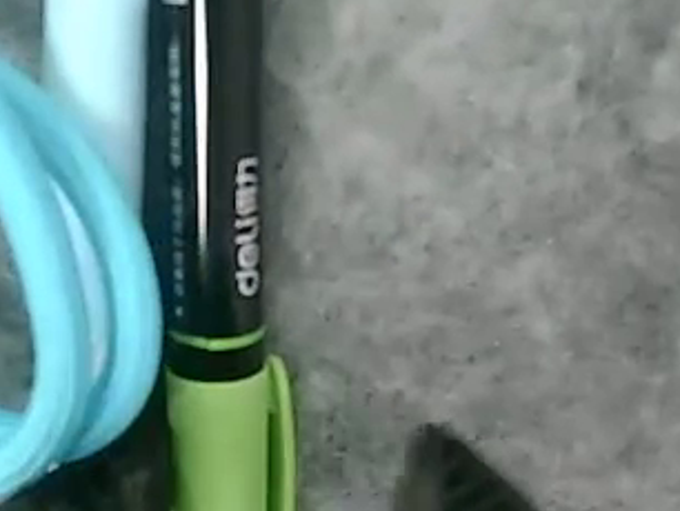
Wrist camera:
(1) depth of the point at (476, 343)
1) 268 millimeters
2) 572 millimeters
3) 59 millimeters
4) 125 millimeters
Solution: 4)
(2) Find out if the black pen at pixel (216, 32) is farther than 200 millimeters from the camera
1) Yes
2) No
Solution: 2)
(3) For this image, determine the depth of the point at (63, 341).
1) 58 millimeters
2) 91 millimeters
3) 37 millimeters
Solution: 2)
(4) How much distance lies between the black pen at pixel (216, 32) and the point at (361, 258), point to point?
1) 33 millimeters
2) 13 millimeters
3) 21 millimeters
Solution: 1)
